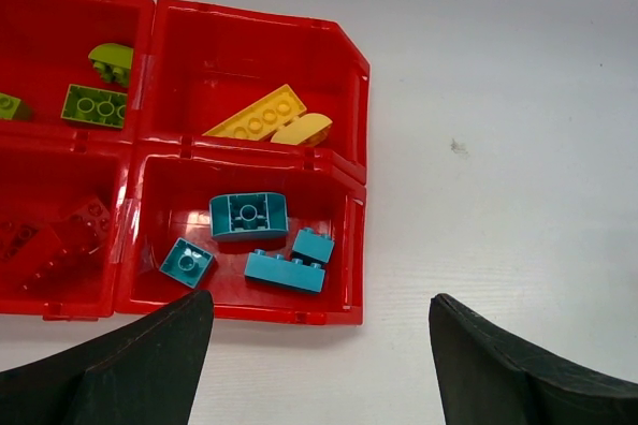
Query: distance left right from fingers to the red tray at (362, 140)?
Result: Right by 30 mm.
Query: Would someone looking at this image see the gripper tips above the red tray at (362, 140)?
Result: No.
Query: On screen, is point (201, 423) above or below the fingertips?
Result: Below.
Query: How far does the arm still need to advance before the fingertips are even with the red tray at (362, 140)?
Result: 227 mm.
